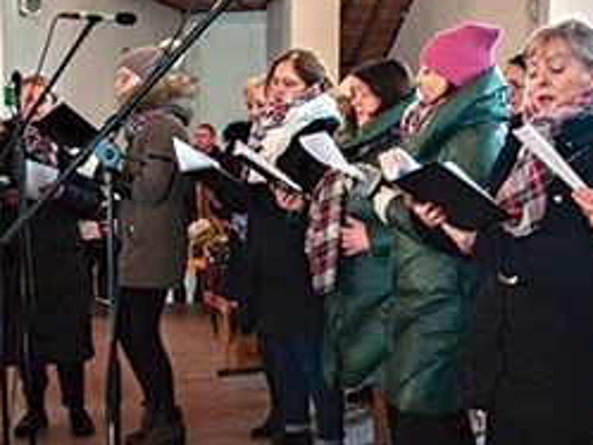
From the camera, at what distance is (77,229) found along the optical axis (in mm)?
4088

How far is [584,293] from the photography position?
2.13m

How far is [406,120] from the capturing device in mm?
2967

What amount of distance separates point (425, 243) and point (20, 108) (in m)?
1.62

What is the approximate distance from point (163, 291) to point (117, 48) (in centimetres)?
492

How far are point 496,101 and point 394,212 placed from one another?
0.35 meters

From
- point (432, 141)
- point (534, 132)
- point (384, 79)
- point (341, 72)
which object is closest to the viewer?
point (534, 132)

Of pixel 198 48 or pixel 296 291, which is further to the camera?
pixel 198 48

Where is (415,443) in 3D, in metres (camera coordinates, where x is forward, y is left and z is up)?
(2.69, -0.28, -0.53)

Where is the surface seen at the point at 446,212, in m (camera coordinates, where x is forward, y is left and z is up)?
(2.16, -0.29, 0.02)

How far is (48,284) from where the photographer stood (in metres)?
4.00

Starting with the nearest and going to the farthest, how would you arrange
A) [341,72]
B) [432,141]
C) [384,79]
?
1. [432,141]
2. [384,79]
3. [341,72]

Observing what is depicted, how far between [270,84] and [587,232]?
166 centimetres

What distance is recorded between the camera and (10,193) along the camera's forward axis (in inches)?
157

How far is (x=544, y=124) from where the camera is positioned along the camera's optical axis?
6.95 feet

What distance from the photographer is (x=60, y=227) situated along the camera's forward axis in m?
4.01

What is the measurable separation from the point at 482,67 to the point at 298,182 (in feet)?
3.47

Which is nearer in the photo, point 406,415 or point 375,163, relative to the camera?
point 406,415

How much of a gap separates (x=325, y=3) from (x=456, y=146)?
607 cm

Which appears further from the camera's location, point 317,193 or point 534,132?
point 317,193

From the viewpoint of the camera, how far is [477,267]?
93.1 inches

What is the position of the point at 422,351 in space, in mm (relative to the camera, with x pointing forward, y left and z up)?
(2625, -295, -301)

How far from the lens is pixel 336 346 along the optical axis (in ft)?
10.8
